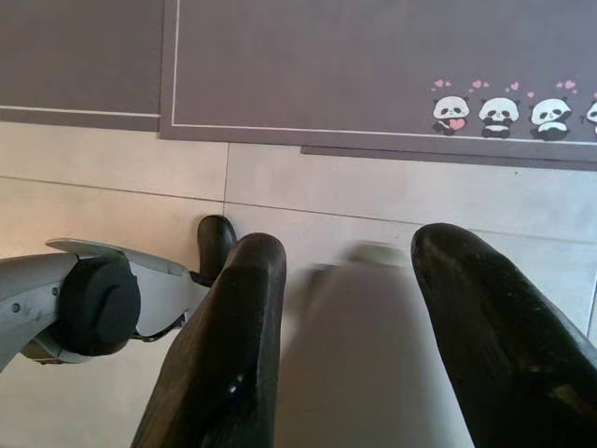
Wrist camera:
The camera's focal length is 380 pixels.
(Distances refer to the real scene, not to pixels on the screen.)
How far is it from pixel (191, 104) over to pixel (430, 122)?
~40.3 centimetres

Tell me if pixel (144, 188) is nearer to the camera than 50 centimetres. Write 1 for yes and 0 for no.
0

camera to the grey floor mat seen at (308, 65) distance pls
~61.4 centimetres

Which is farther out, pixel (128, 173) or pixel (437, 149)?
pixel (128, 173)

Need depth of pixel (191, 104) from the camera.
~65.9 centimetres

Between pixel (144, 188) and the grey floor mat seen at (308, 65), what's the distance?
~36.4 centimetres

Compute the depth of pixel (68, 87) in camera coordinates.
~68.9 centimetres

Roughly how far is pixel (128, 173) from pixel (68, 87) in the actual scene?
~18.9 centimetres

